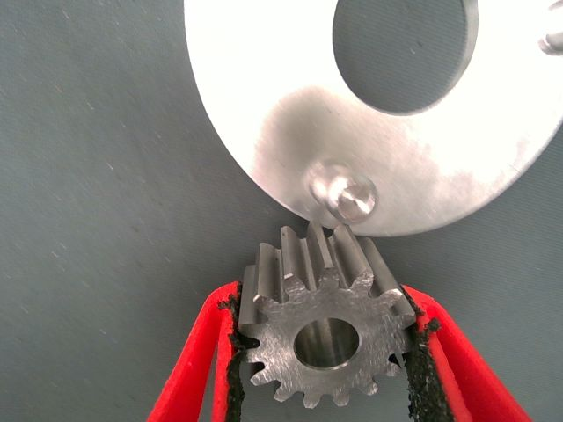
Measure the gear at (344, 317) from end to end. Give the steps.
True size ~ 4.0 cm
Edges: (240, 311), (413, 322)
Size in the image = sqrt((413 - 240)**2 + (322 - 311)**2) = 173 px
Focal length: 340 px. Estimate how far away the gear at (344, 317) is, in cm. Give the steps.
Distance = focal length * true size / size in the image = 340 * 4.0 / 173 = 7.9 cm
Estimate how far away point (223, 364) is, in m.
0.068
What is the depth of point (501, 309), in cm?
15.4
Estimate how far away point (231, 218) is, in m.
0.123
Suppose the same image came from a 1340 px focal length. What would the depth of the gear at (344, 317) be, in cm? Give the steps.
Distance = focal length * true size / size in the image = 1340 * 4.0 / 173 = 31.0 cm
